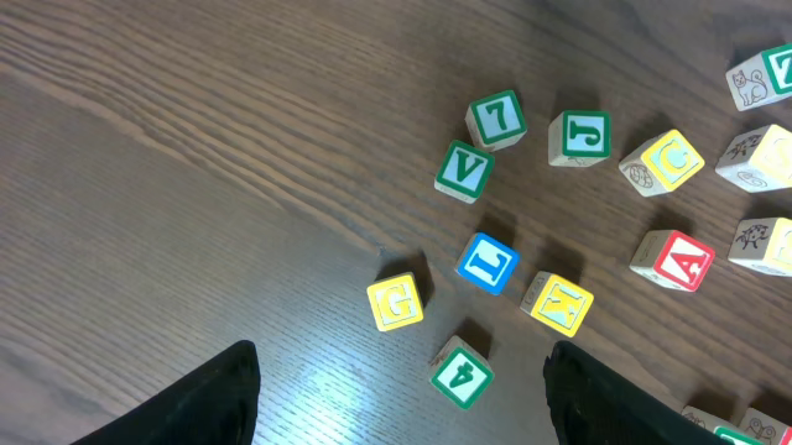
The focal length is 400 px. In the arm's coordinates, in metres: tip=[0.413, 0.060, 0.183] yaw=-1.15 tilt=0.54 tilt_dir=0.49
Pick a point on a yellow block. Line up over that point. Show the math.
Yellow block: pixel (394, 298)
Where the gripper would land: (406, 297)
Error right in the picture ≈ -0.008 m
Error up in the picture ≈ -0.001 m
Picture right, in the arm's axes = (cos(yaw), sin(yaw)) = (cos(-1.15), sin(-1.15)) = (0.408, -0.913)
Picture up, in the arm's axes = (-sin(yaw), cos(yaw)) = (0.913, 0.408)
Move = error right × picture right + error up × picture up = -0.008 × (0.408, -0.913) + (-0.001) × (0.913, 0.408) = (-0.004, 0.007) m
Goal = tip + move = (0.413, 0.060) + (-0.004, 0.007) = (0.409, 0.067) m
Distance to move = √((-0.004)² + 0.007²) = 0.008 m
Lined up before the move (within 0.02 m)? 0.008 < 0.02, so yes
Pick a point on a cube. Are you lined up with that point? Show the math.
Cube: pixel (493, 118)
Where the gripper would land: (406, 297)
Error right in the picture ≈ 0.055 m
Error up in the picture ≈ 0.116 m
Picture right, in the arm's axes = (cos(yaw), sin(yaw)) = (cos(-1.15), sin(-1.15)) = (0.408, -0.913)
Picture up, in the arm's axes = (-sin(yaw), cos(yaw)) = (0.913, 0.408)
Move = error right × picture right + error up × picture up = 0.055 × (0.408, -0.913) + 0.116 × (0.913, 0.408) = (0.128, -0.003) m
Goal = tip + move = (0.413, 0.060) + (0.128, -0.003) = (0.541, 0.057) m
Distance to move = √(0.128² + (-0.003)²) = 0.128 m
Lined up (within 0.02 m)? 0.128 ≥ 0.02, so no
